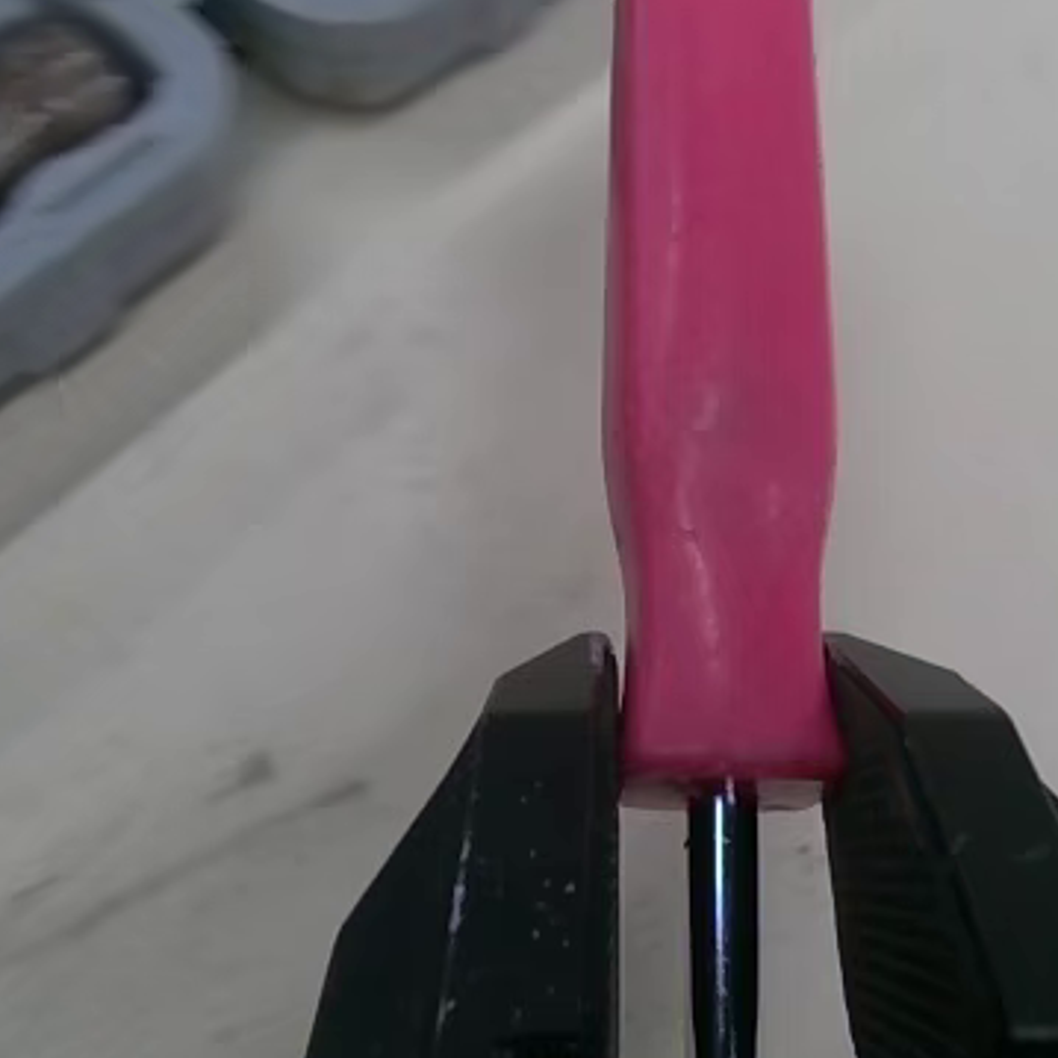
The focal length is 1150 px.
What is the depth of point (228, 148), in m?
0.14
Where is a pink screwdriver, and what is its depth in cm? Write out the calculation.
Pixel: (714, 455)
Endpoints: (629, 609), (818, 604)
Apparent span = √((818 - 629)² + (609 - 604)²) = 189 px
Physical span ≈ 1.6 cm
Distance from the camera = focal length × physical span / apparent span = 1150 × 1.6 / 189 = 9.7 cm
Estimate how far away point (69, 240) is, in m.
0.12
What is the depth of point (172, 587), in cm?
13.3
